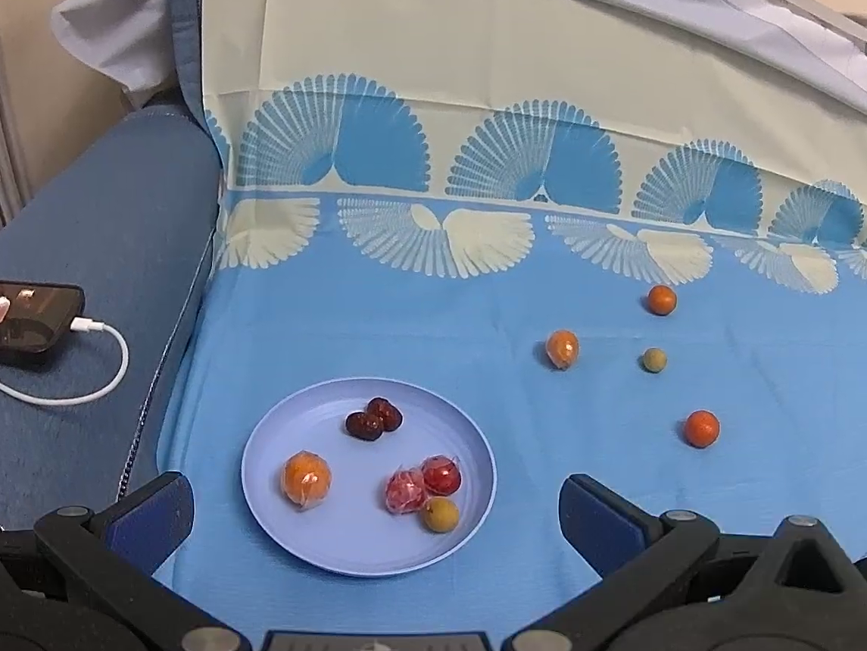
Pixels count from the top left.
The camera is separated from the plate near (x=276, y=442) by 18.4 in.
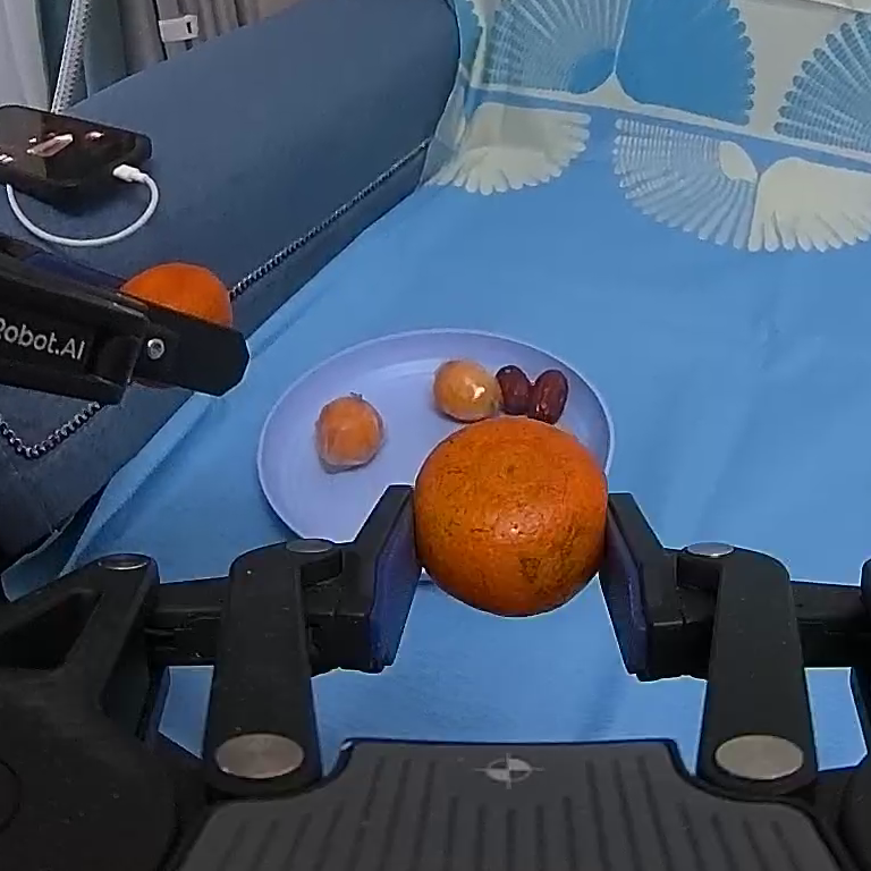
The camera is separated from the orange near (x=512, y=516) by 5.0 in.
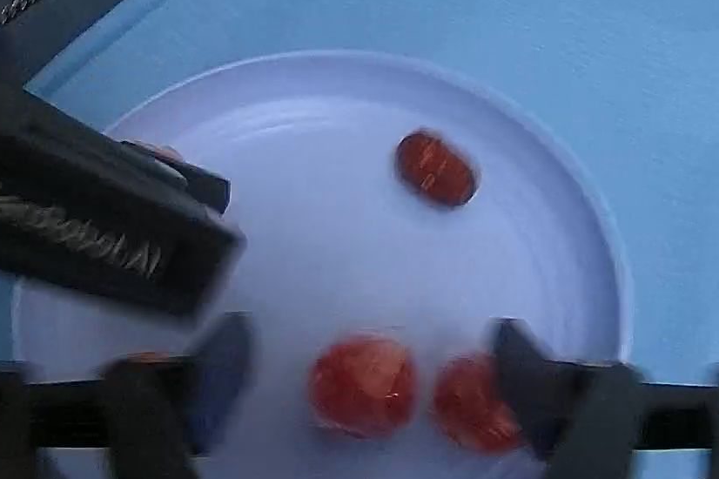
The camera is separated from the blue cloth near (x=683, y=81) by 11.9 in.
